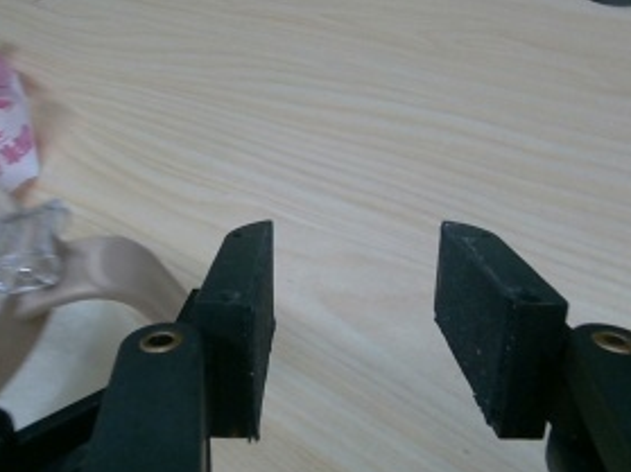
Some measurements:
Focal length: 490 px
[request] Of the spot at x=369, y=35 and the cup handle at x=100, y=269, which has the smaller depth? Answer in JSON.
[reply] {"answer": "cup handle at x=100, y=269"}
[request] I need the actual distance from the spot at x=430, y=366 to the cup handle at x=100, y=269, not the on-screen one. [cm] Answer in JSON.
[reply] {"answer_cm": 12.0}
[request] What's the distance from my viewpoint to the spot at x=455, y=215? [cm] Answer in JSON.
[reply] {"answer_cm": 22.0}
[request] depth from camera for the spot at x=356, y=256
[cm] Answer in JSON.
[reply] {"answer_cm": 21.6}
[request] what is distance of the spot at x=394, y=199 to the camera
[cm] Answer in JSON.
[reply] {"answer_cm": 23.1}
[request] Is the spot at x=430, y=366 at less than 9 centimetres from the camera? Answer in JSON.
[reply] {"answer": false}
